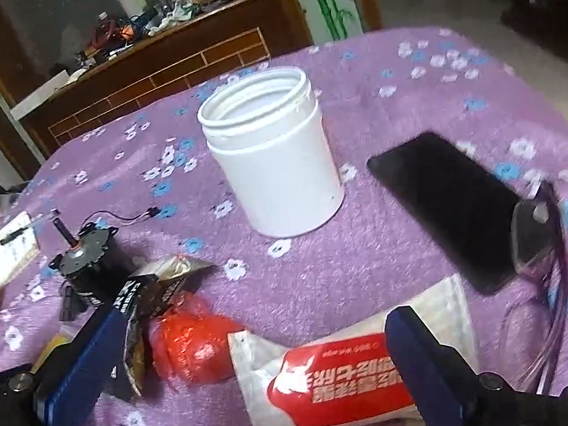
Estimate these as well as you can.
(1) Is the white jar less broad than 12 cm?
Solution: Yes
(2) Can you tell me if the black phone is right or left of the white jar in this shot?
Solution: Right
